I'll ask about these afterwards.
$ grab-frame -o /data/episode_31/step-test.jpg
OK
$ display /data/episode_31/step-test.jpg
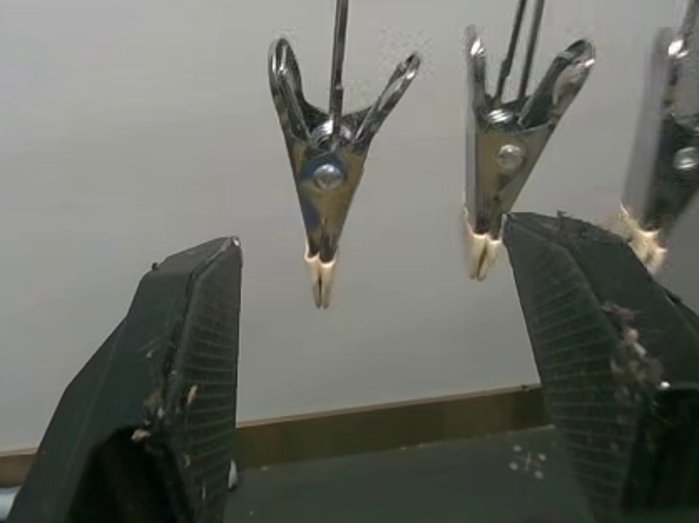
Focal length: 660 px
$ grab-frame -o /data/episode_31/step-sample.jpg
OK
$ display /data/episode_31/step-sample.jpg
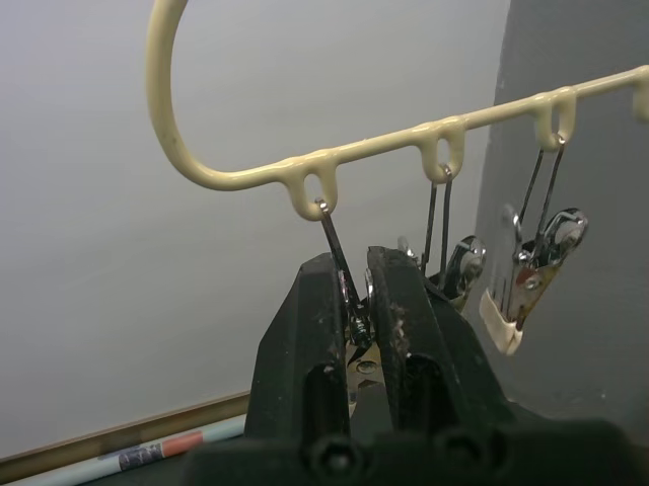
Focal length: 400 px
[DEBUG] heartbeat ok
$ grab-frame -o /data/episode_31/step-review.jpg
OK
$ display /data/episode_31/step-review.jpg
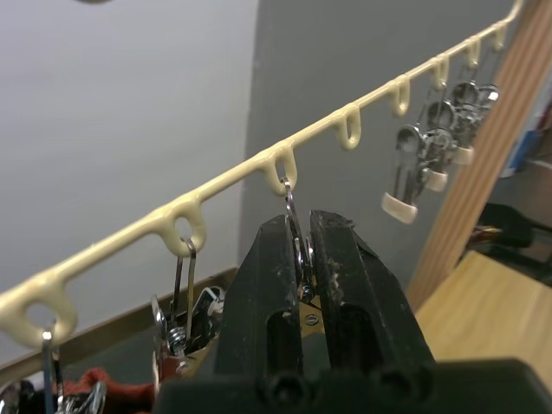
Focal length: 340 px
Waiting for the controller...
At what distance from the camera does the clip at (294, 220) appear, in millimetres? 99 mm
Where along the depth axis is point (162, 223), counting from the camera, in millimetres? 92 mm
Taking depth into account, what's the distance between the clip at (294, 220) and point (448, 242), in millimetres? 423 mm
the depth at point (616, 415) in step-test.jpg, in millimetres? 71 mm
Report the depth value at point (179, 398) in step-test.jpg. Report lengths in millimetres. 69 mm
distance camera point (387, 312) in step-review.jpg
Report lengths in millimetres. 65 mm
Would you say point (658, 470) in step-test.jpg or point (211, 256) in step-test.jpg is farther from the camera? Point (211, 256) in step-test.jpg
